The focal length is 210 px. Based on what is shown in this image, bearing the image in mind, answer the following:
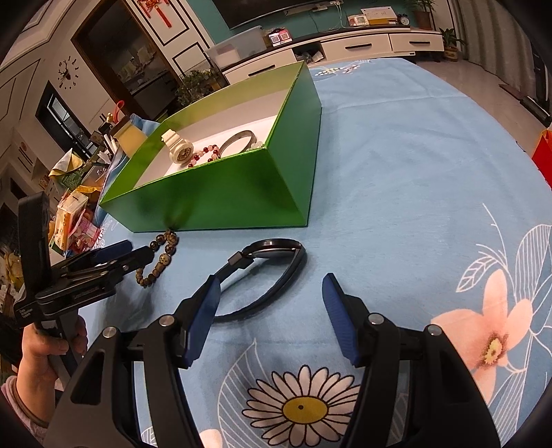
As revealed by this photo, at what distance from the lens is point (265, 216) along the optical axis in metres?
0.160

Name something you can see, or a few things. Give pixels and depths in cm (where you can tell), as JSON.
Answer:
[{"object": "floral cloth", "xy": [414, 172], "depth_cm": 14.5}, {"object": "bracelet", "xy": [160, 258]}, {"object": "black wristband", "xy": [265, 272], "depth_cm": 15.3}]

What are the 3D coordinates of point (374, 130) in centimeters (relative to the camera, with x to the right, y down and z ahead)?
(10.9, -10.1, 19.3)

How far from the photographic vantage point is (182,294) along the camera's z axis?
17.2 centimetres

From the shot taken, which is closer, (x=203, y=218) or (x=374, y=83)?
(x=203, y=218)

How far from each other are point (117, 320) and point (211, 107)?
33.7cm

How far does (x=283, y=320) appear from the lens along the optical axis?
0.416ft

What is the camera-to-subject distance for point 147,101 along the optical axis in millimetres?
2373

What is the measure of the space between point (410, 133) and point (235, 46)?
1779 mm

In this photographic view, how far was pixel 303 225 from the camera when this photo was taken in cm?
16.1

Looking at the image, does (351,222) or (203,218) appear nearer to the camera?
(351,222)

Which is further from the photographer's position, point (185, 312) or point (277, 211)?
point (277, 211)

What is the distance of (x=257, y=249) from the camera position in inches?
5.17

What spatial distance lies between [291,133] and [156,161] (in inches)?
11.37

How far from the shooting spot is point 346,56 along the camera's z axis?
124.8 cm

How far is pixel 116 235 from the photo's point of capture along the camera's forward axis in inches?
12.17

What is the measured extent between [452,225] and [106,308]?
0.387m

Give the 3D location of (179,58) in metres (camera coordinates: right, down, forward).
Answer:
(-0.917, -1.643, 1.460)
